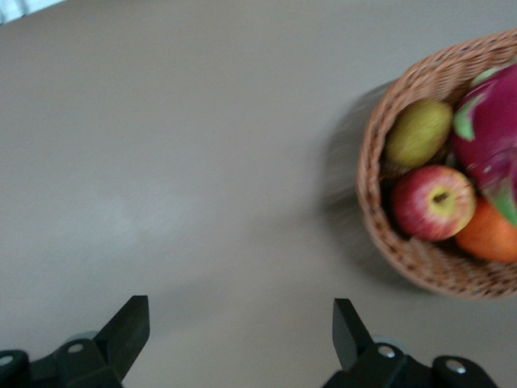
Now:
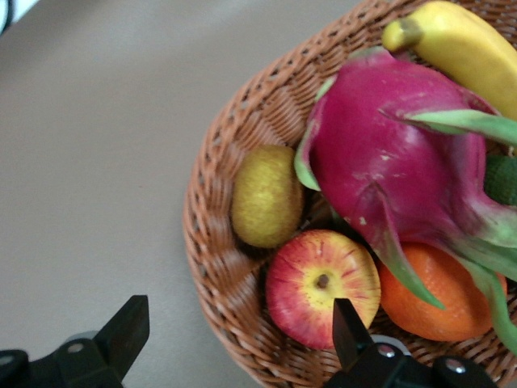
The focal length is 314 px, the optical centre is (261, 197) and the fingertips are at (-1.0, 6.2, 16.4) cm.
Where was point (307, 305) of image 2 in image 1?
[426, 208]
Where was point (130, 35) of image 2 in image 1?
out of view
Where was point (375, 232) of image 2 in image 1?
[493, 178]
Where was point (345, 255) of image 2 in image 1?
[463, 186]
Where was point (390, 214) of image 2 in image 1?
[513, 170]
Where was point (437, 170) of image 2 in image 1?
out of view
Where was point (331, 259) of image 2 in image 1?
[453, 186]
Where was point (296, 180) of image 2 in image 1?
[450, 129]
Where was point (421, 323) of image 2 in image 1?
[486, 243]
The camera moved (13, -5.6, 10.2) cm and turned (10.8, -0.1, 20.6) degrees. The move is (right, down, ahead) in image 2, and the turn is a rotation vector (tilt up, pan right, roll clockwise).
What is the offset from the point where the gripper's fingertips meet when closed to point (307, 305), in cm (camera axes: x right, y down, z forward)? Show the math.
In image 1: (426, 208)
Lens distortion: small
Without the rotation = (426, 208) rotated by (-10.8, 0.1, -20.6) degrees = (432, 207)
Parallax in x = 432 - 307 = 125 px
Pixels from centre = 432 - 261 = 171 px
Depth = (focal length * move right - pixels from centre * move ahead) / parallax = (314 * 13 - 171 * 10.2) / 125 = (4082 - 1744.2) / 125 = 2337.8 / 125 = 18.7 cm
Right of the camera = (x - centre x) * depth / focal length = (307 - 261) * 18.7 / 314 = 2.7 cm
Down from the camera = (y - centre y) * depth / focal length = (305 - 197) * 18.7 / 314 = 6.4 cm
From the fingertips = (right, down, depth) - fingertips = (2.7, 6.4, 18.7) - (-1.0, 6.2, 16.4) = (3.7, 0.2, 2.3) cm
Between the fingers? no
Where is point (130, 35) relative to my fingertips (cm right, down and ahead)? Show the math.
In image 1: out of view, so can't triangulate
Depth ≈ 28.8 cm
Right of the camera ≈ -12.1 cm
Down from the camera ≈ -15.0 cm
From the fingertips = (right, down, depth) - fingertips = (-12.1, -15.0, 28.8) - (-1.0, 6.2, 16.4) = (-11.1, -21.2, 12.4) cm
Between the fingers? no
